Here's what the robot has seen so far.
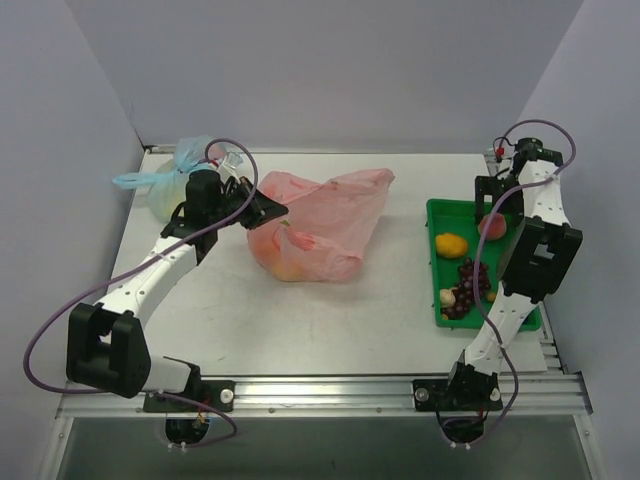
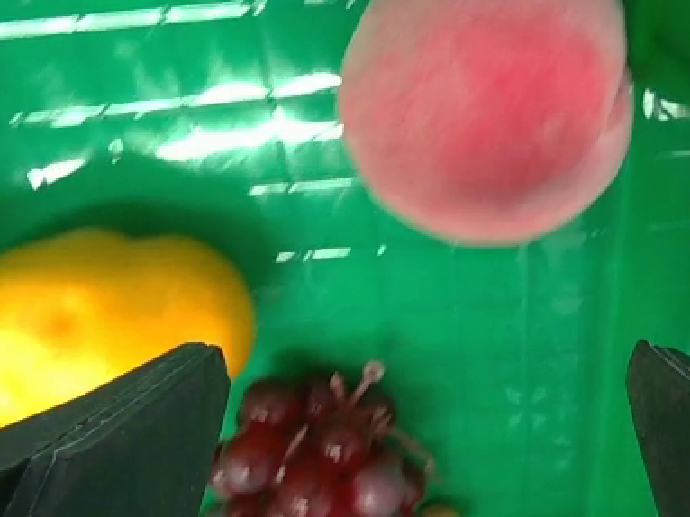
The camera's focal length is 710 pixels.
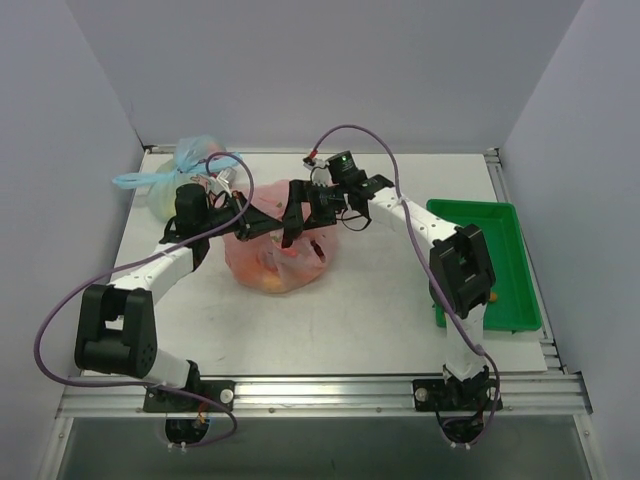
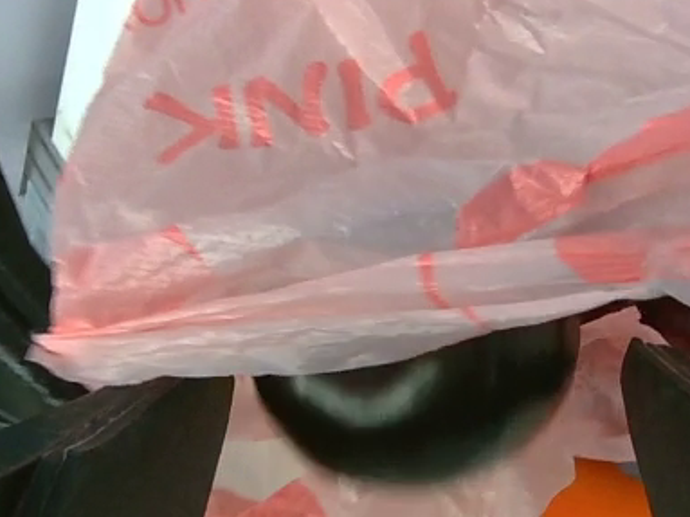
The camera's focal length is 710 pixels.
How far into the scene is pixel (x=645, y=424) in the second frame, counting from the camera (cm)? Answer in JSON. {"value_cm": 12.7}
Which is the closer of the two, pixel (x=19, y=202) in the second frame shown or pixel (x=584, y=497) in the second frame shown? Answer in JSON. {"value": "pixel (x=19, y=202) in the second frame shown"}
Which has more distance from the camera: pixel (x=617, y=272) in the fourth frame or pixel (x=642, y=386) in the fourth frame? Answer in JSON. {"value": "pixel (x=642, y=386) in the fourth frame"}
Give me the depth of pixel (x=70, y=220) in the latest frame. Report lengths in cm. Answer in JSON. {"value_cm": 12.4}
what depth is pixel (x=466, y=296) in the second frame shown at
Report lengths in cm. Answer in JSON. {"value_cm": 25.0}
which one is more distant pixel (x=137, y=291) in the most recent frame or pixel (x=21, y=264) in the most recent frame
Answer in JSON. {"value": "pixel (x=21, y=264) in the most recent frame"}
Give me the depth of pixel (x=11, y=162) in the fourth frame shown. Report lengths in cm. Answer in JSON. {"value_cm": 69.7}
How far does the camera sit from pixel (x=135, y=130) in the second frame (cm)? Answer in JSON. {"value_cm": 22.2}
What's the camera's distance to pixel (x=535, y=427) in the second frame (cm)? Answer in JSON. {"value_cm": 28.5}
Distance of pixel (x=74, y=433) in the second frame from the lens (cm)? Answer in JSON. {"value_cm": 9.5}
